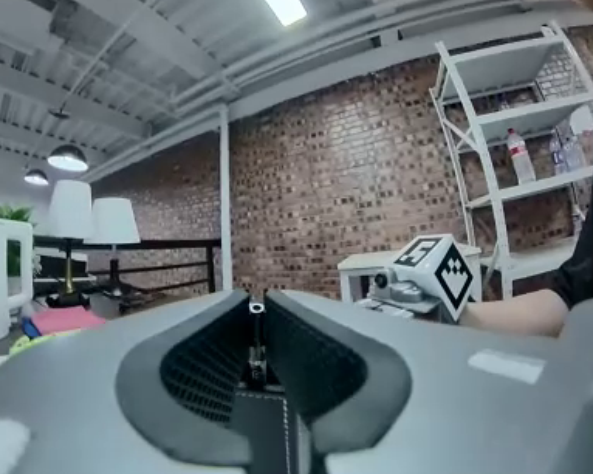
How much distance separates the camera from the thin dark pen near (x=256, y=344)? 0.12 meters
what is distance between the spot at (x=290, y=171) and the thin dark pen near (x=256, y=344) 2.34 meters
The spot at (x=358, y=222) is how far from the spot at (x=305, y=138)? 1.00 meters
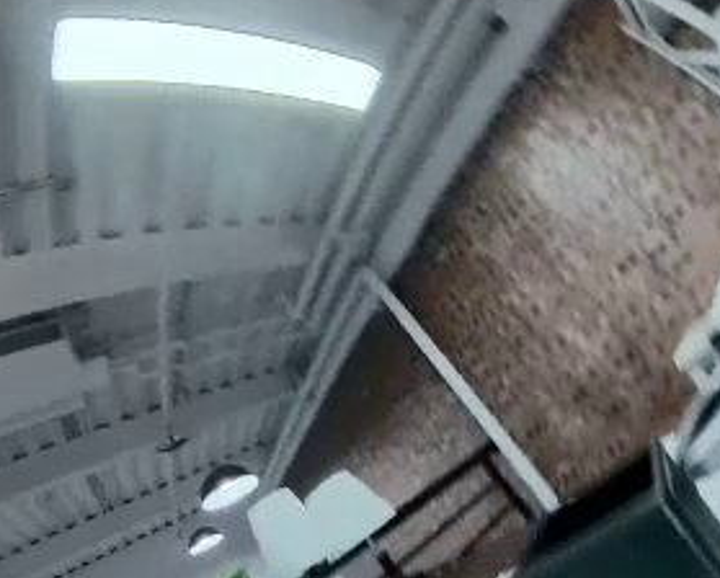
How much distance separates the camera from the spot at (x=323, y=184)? 2.88 meters
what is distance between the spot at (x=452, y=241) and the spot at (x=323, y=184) 1.01 meters
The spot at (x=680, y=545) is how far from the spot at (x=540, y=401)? 2.41 meters
